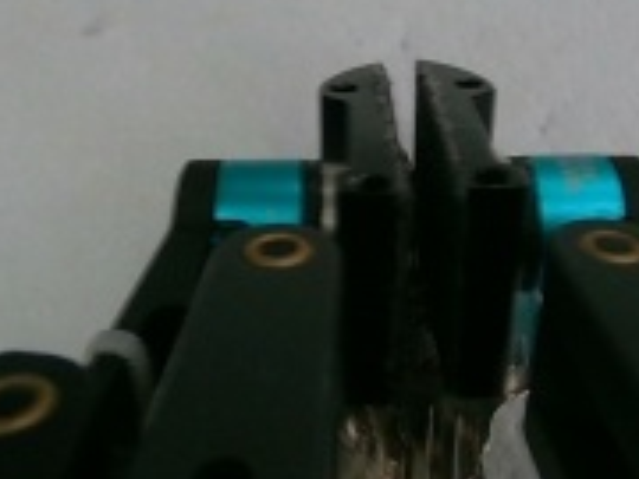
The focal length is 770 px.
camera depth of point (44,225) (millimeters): 117
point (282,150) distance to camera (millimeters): 121
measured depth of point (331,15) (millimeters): 133
